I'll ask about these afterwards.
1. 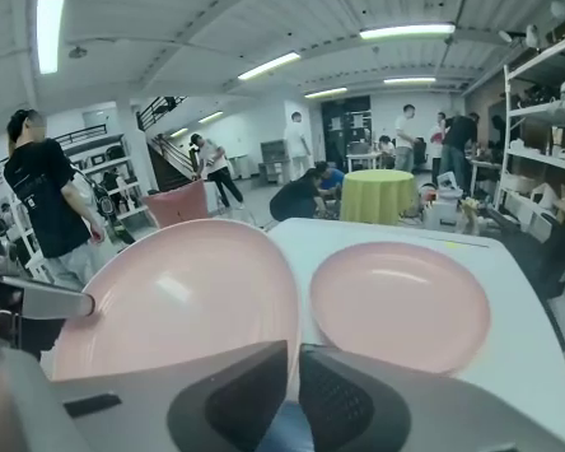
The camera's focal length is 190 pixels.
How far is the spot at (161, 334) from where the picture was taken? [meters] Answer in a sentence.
From where the picture was taken, the spot at (161, 334) is about 0.135 m away.

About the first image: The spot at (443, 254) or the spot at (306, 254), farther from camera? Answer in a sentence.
Out of the spot at (443, 254) and the spot at (306, 254), the one further from the camera is the spot at (306, 254).

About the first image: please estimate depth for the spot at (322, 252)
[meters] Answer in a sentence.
Measured from the camera, the spot at (322, 252) is 0.404 m away.

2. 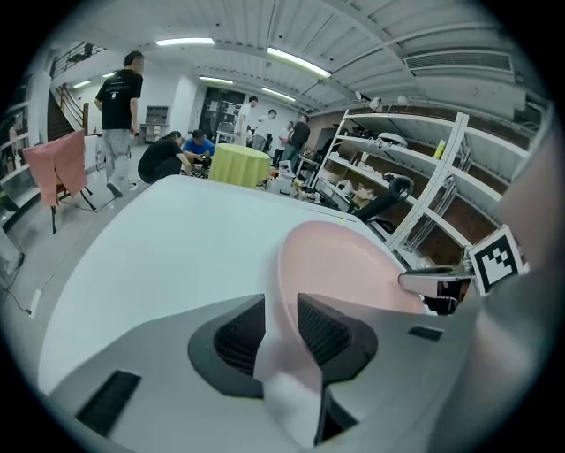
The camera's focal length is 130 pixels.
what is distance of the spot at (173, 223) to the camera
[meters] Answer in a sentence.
Along the camera's viewing axis, the spot at (173, 223) is 0.159 m out.

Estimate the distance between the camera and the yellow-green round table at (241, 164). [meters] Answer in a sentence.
The distance from the camera to the yellow-green round table at (241, 164) is 1.179 m.

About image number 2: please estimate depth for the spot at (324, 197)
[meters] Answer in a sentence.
The depth of the spot at (324, 197) is 1.208 m.

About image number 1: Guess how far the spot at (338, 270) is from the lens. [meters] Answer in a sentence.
The scene depth at the spot at (338, 270) is 0.313 m.

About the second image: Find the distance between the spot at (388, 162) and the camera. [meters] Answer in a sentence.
The camera sees the spot at (388, 162) at a depth of 1.713 m.

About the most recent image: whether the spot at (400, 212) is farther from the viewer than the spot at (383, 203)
yes

